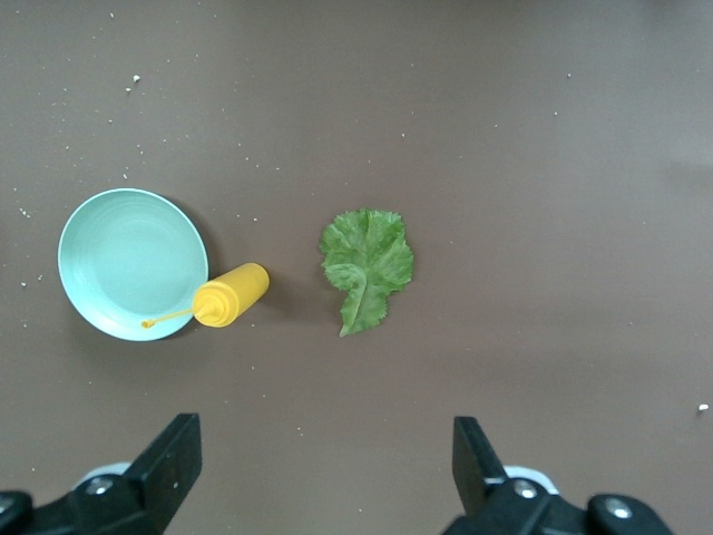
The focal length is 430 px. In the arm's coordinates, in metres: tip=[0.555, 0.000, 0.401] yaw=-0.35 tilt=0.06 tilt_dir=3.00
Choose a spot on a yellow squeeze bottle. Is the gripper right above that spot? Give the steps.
Yellow squeeze bottle: at (226, 295)
Where the gripper would land: (365, 277)
Gap right in the picture ≈ -0.132 m
Gap up in the picture ≈ 0.001 m
Picture right, in the arm's axes = (cos(yaw), sin(yaw)) = (cos(-0.35), sin(-0.35)) = (0.939, -0.343)
Picture up, in the arm's axes = (-sin(yaw), cos(yaw)) = (0.343, 0.939)
Move = gap right · picture right + gap up · picture up = -0.132 · (0.939, -0.343) + 0.001 · (0.343, 0.939) = (-0.124, 0.046) m
New position = tip + move = (0.555, 0.000) + (-0.124, 0.046) = (0.431, 0.046) m
Length of the move = √((-0.124)² + 0.046²) = 0.132 m
Lined up (within 0.02 m)? 0.132 ≥ 0.02, so no
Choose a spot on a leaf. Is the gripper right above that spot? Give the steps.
Leaf: at (368, 262)
Where the gripper would land: (365, 277)
Gap right in the picture ≈ 0.003 m
Gap up in the picture ≈ 0.018 m
Picture right, in the arm's axes = (cos(yaw), sin(yaw)) = (cos(-0.35), sin(-0.35)) = (0.939, -0.343)
Picture up, in the arm's axes = (-sin(yaw), cos(yaw)) = (0.343, 0.939)
Move = gap right · picture right + gap up · picture up = 0.003 · (0.939, -0.343) + 0.018 · (0.343, 0.939) = (0.009, 0.016) m
New position = tip + move = (0.555, 0.000) + (0.009, 0.016) = (0.564, 0.016) m
Length of the move = √(0.009² + 0.016²) = 0.018 m
Lined up (within 0.02 m)? 0.018 < 0.02, so yes
